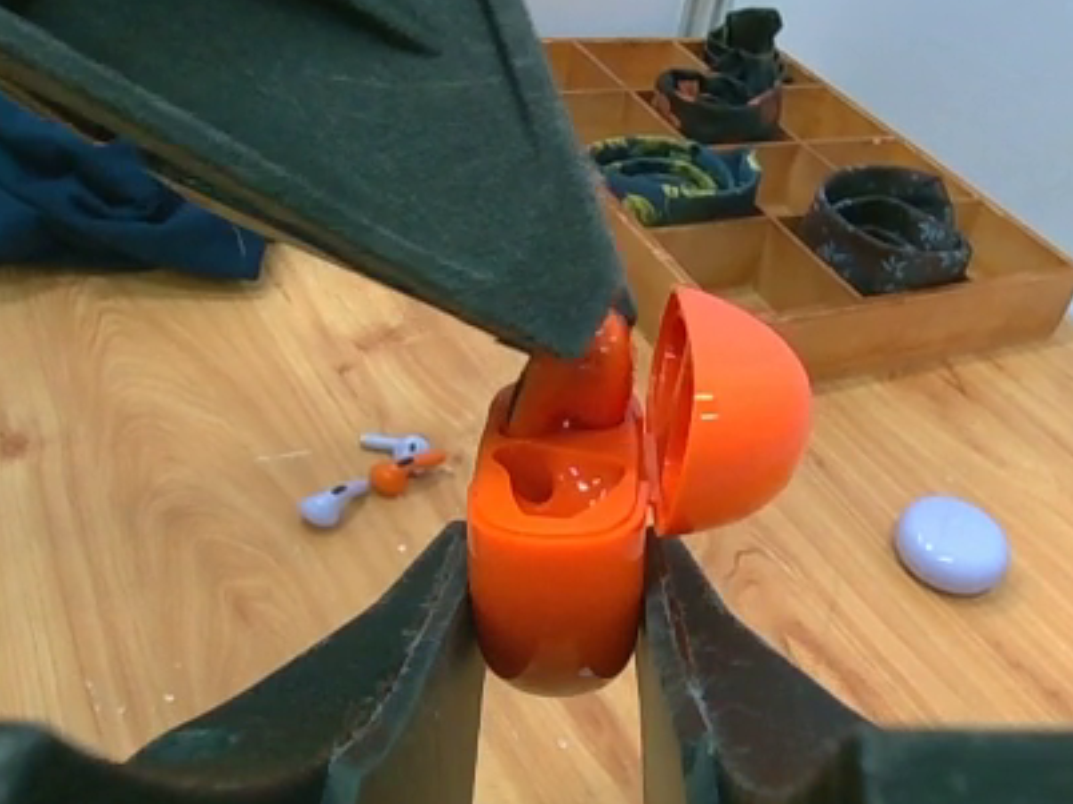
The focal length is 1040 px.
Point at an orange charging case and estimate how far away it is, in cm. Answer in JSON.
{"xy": [577, 468], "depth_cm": 12.5}
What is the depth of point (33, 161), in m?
0.48
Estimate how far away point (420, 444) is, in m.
0.45
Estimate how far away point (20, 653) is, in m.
0.34
